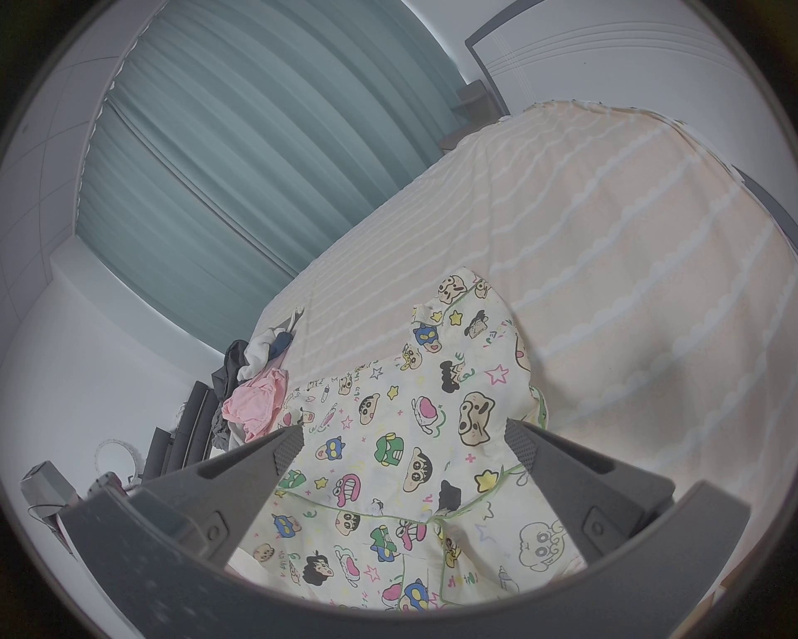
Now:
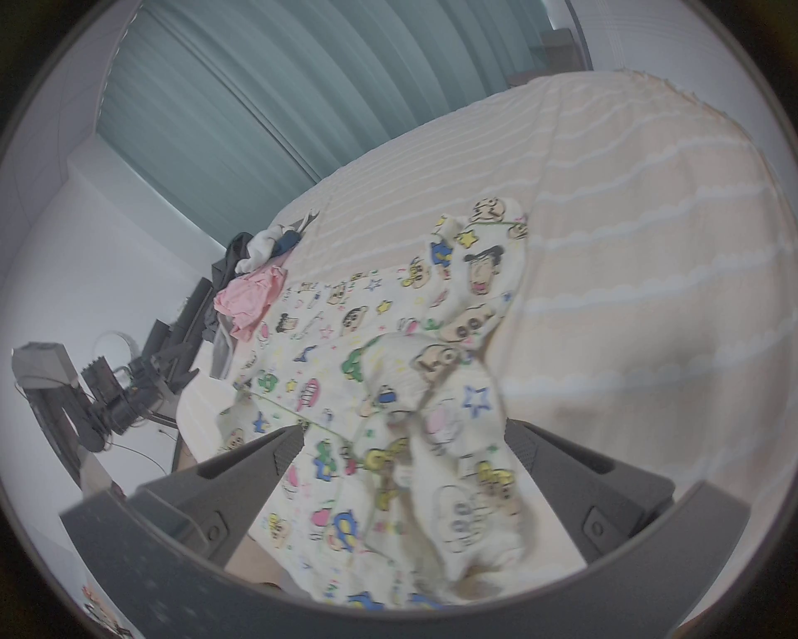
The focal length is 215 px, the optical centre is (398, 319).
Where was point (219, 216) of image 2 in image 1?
[203, 320]
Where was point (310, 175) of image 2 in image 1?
[284, 268]
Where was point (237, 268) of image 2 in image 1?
[238, 376]
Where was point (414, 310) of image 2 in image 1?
[420, 389]
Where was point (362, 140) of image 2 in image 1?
[327, 230]
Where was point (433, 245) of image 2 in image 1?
[415, 330]
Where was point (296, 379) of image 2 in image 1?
[330, 476]
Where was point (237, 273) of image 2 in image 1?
[240, 381]
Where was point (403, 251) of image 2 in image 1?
[392, 340]
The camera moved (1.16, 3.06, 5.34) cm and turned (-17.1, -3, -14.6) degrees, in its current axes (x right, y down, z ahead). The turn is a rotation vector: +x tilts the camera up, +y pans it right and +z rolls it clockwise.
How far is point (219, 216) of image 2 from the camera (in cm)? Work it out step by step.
Same point in image 1: (203, 320)
Lens distortion: too large to triangulate
Depth ~ 166.9 cm
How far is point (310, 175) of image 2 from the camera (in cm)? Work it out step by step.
Same point in image 1: (284, 268)
Lens distortion: too large to triangulate
Depth ~ 131.7 cm
